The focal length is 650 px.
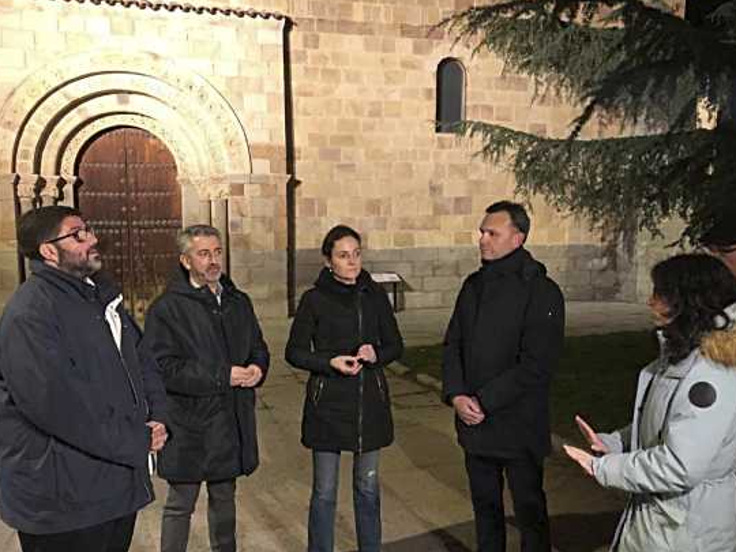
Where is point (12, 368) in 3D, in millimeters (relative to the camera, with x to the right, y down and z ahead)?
(-1113, 291, 2046)

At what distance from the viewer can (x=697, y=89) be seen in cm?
471

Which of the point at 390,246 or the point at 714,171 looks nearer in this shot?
the point at 714,171

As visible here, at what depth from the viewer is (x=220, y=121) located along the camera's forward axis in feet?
35.5

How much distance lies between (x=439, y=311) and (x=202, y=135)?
529 centimetres

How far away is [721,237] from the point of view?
2507 millimetres

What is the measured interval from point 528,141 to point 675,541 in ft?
15.4

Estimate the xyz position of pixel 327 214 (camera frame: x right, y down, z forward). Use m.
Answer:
(-0.73, -1.11, 11.77)

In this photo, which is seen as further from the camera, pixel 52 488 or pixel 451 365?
pixel 451 365

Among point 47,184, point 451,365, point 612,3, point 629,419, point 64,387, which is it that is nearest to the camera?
point 64,387

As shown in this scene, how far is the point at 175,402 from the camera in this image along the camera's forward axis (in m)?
3.05

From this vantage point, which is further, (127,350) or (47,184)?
(47,184)

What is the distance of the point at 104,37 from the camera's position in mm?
10265

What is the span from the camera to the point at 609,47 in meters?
5.63

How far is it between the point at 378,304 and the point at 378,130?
904 cm

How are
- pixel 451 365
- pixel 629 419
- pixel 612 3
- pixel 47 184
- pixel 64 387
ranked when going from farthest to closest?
1. pixel 47 184
2. pixel 629 419
3. pixel 612 3
4. pixel 451 365
5. pixel 64 387

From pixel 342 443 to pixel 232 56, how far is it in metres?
9.17

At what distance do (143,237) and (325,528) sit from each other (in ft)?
30.6

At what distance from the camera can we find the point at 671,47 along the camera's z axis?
4043 millimetres

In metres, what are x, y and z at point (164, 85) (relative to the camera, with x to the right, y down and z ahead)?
(-3.30, -3.09, 10.63)

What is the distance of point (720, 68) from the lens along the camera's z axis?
3878mm

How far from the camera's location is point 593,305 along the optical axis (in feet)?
41.7

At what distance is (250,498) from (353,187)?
8.24 m
